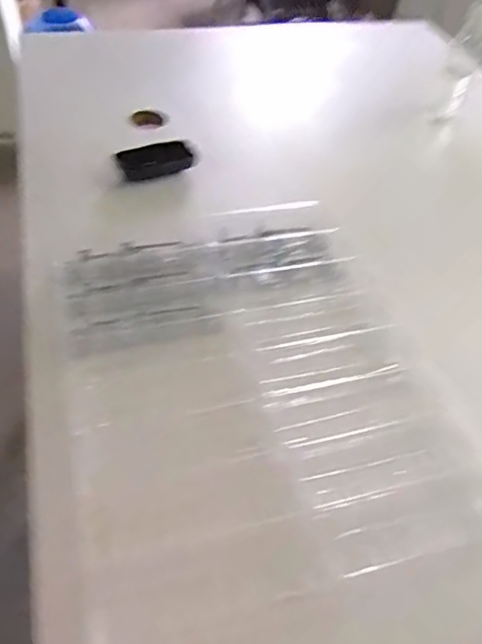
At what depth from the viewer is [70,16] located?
205.3cm

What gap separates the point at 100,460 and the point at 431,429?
0.953ft

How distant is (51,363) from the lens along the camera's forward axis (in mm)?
489

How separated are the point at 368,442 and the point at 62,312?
12.83 inches

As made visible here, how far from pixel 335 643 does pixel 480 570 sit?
11.6 cm

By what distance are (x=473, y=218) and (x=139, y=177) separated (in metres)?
0.46

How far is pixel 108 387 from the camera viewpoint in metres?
0.48

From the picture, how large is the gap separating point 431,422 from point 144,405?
0.856 ft

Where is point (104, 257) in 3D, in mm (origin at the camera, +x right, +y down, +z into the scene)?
(-153, -72, 575)

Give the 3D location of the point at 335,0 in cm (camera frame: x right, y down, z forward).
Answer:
(38.6, -130.8, 209.8)

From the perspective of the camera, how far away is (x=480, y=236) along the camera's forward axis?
0.69 metres

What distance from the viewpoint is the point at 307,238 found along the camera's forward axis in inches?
24.55

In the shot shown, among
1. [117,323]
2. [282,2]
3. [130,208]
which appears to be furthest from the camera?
[282,2]

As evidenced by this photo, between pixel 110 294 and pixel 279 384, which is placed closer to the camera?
pixel 279 384

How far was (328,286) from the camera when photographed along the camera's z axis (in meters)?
0.58

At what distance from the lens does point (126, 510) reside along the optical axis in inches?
16.32

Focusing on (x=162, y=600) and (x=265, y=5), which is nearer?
(x=162, y=600)

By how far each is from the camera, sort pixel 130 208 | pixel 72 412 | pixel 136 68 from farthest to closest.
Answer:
pixel 136 68 > pixel 130 208 > pixel 72 412

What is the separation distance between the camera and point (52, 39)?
0.93 metres

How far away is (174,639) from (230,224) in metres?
0.43

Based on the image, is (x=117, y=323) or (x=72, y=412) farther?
(x=117, y=323)

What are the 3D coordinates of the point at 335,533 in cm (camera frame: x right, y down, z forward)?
(7.2, 16.1, 39.2)

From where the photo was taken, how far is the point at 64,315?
20.72 inches
